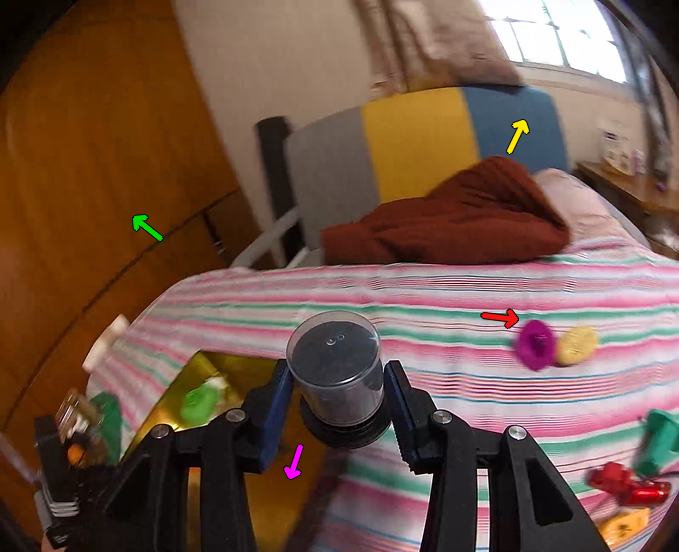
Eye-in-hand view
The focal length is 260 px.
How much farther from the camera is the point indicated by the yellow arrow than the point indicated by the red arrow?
Around 28.3 centimetres.
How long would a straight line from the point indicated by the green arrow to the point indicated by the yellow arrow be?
Around 151.6 centimetres.
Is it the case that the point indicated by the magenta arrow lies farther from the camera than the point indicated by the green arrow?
No.
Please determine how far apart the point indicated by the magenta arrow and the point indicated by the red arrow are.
Around 32.1 centimetres.
